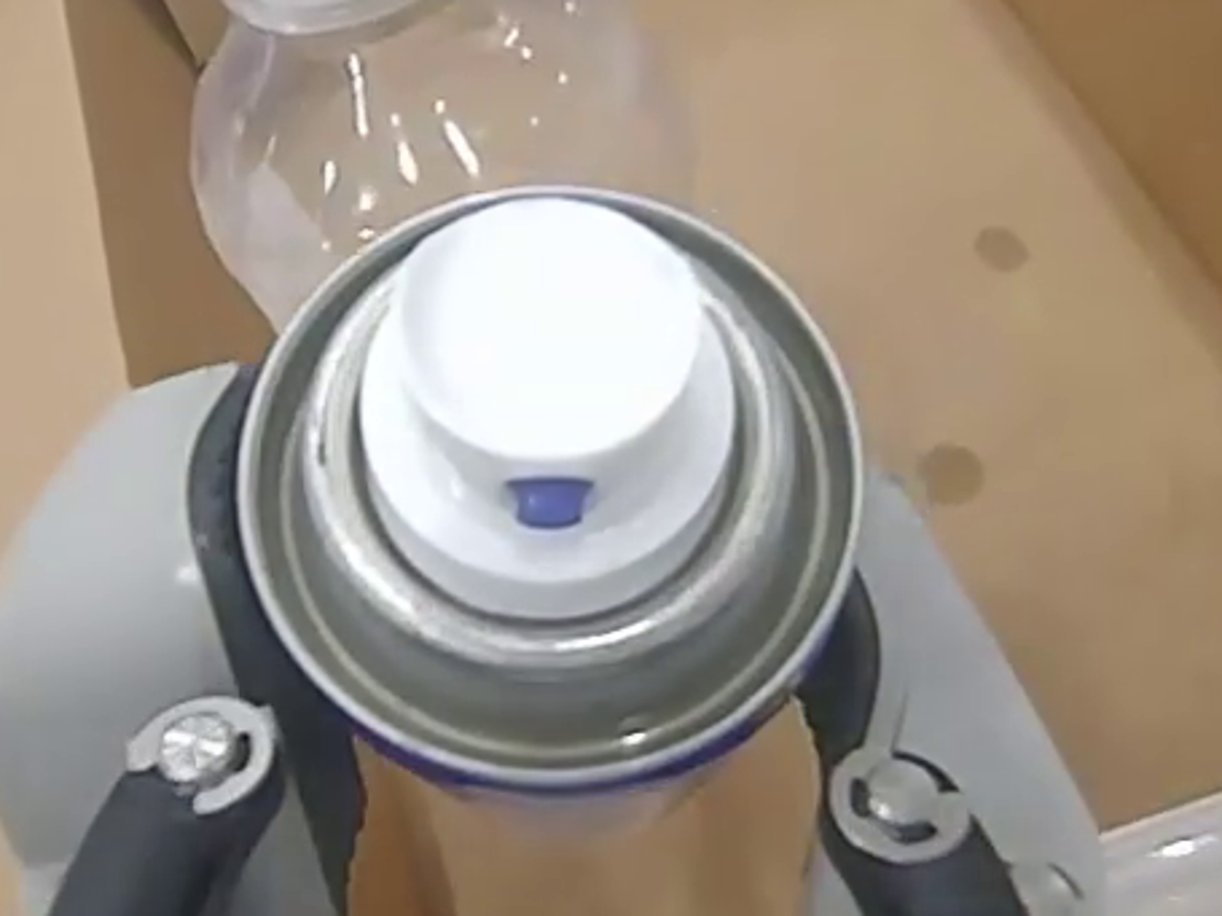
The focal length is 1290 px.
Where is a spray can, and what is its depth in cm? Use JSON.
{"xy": [551, 471], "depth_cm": 8.9}
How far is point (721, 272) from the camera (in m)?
0.110
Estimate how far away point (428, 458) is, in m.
0.095
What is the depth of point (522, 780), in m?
0.099
